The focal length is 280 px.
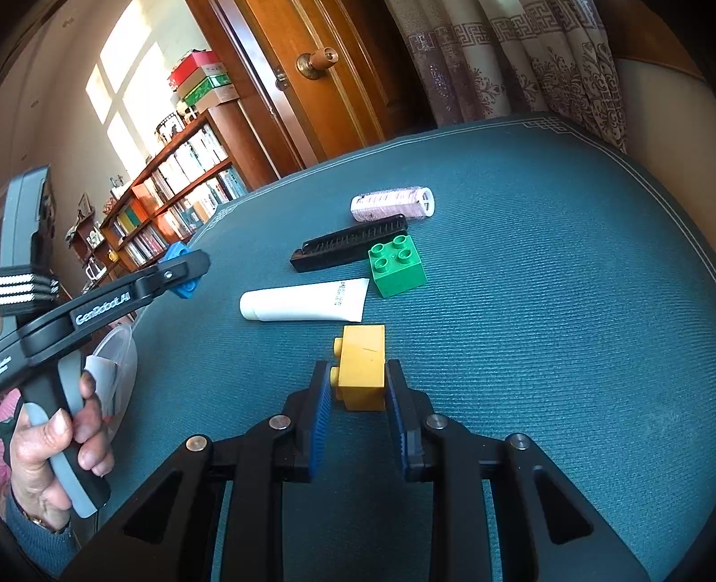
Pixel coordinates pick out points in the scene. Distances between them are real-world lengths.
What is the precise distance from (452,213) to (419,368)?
142 millimetres

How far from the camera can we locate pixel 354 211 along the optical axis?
240 millimetres

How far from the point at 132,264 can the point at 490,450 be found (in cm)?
256.7

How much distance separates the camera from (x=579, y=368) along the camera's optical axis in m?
0.095

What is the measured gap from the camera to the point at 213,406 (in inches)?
6.65

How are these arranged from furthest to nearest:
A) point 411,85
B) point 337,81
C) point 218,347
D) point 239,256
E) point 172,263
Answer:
point 411,85, point 337,81, point 239,256, point 218,347, point 172,263

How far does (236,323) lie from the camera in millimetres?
230

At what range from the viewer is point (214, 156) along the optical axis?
3.630ft

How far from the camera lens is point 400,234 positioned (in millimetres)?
203

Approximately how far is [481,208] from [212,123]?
3.968ft

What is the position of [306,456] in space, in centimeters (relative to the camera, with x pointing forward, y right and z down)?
(6.3, -1.4, 4.4)

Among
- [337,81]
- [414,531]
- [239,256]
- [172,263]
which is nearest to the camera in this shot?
[414,531]

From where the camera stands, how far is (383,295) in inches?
7.01

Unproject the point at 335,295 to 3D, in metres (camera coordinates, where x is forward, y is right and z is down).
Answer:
(0.182, -0.015, 0.003)

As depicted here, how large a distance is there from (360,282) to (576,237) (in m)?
0.160

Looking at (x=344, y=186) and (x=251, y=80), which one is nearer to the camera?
(x=344, y=186)

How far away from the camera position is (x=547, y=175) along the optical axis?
206mm

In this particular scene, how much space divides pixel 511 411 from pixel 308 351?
0.125 m

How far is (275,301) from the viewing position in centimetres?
19.5

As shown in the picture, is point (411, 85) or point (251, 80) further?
point (251, 80)

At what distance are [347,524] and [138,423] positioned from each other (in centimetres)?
23.6

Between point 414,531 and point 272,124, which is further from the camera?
point 272,124

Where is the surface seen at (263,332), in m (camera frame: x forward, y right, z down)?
(0.205, -0.073, 0.032)
